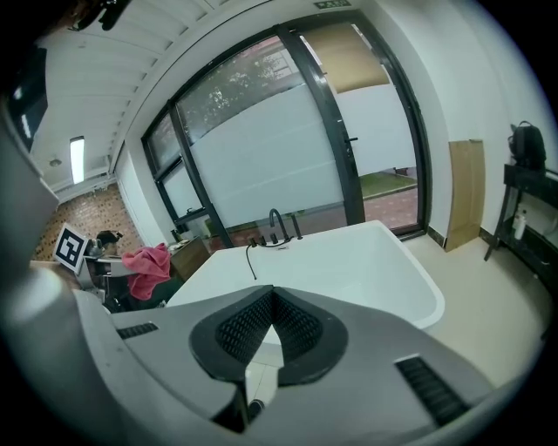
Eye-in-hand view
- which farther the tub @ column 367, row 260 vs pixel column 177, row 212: pixel column 177, row 212
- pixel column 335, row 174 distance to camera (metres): 1.114
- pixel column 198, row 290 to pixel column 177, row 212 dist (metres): 1.586
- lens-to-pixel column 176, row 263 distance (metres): 1.044
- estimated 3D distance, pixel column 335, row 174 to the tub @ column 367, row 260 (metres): 0.786
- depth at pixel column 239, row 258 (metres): 1.089
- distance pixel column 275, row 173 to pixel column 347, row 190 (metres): 0.702
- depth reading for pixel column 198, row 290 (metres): 0.877
